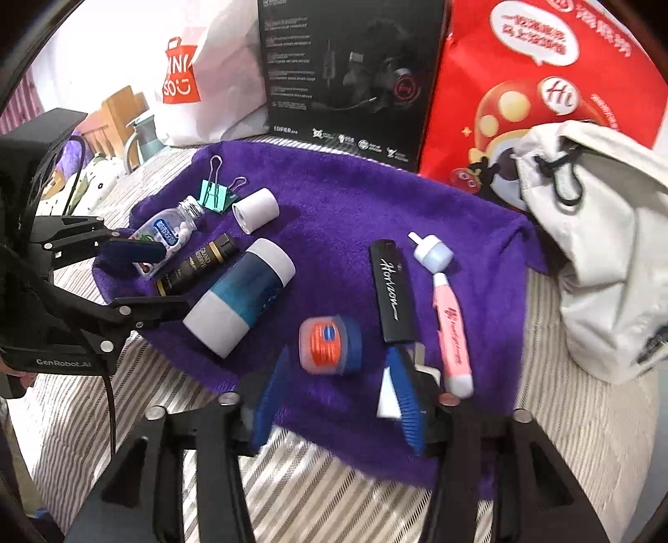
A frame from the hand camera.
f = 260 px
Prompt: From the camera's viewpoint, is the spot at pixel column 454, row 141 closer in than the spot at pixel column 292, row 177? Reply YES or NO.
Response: YES

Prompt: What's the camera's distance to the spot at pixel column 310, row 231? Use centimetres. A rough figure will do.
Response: about 21 cm

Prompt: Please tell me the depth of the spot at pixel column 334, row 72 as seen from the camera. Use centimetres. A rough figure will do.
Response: about 20 cm

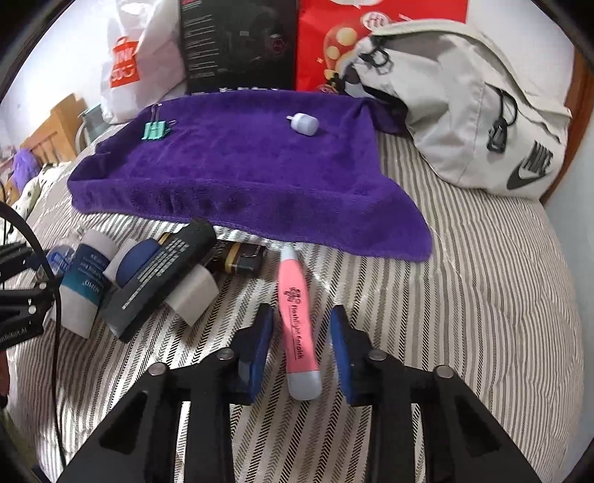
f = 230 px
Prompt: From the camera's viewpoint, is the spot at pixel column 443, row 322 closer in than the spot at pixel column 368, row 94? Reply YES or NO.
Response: YES

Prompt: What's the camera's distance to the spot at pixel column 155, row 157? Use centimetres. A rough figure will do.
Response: about 21 cm

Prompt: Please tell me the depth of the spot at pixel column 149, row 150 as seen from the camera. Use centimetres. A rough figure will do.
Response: about 22 cm

